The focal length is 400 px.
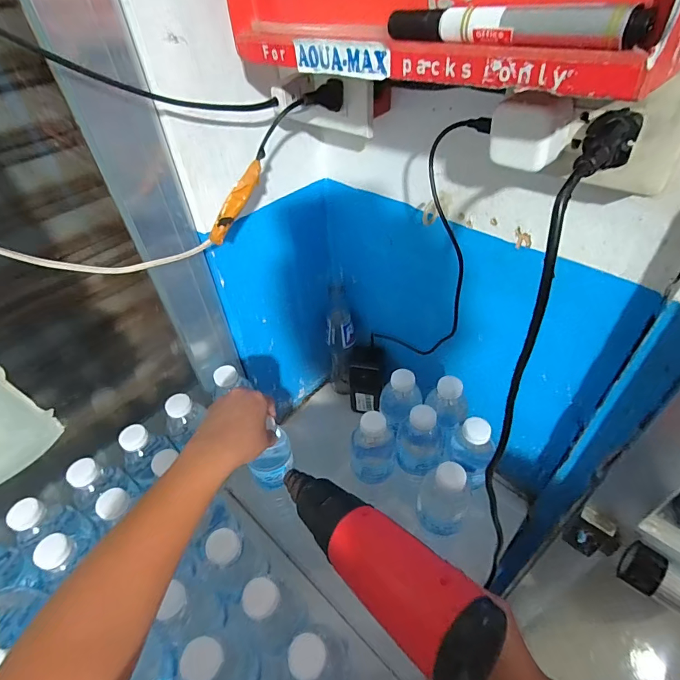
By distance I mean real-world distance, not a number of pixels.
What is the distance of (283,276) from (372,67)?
339 mm

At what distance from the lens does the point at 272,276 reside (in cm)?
55.7

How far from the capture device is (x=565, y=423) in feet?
1.586

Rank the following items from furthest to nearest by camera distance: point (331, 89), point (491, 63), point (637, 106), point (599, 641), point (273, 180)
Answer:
point (599, 641)
point (273, 180)
point (331, 89)
point (637, 106)
point (491, 63)

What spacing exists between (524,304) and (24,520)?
0.584 m

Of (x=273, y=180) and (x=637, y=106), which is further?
(x=273, y=180)

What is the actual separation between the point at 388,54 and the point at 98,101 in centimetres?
25.2

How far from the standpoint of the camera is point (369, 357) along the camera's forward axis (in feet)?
2.204

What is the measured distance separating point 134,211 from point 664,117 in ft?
1.420

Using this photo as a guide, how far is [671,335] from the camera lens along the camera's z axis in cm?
32.0

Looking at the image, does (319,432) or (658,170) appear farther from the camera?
(319,432)

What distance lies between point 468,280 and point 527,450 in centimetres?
26.6

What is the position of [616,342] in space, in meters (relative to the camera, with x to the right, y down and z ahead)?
(0.271, 0.003, 0.390)

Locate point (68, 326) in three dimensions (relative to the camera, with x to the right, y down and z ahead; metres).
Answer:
(-0.434, -0.021, 0.635)

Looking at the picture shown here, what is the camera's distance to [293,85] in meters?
0.380

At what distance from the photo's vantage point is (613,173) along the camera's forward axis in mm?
273

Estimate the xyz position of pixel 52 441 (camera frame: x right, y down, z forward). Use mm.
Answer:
(-331, 117, 459)

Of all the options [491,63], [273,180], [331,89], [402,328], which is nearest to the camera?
[491,63]

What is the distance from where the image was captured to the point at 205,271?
0.490 meters

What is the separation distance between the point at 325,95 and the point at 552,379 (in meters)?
0.389

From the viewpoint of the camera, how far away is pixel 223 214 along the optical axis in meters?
0.382

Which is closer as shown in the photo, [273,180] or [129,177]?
[129,177]

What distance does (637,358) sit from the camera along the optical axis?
0.353 metres
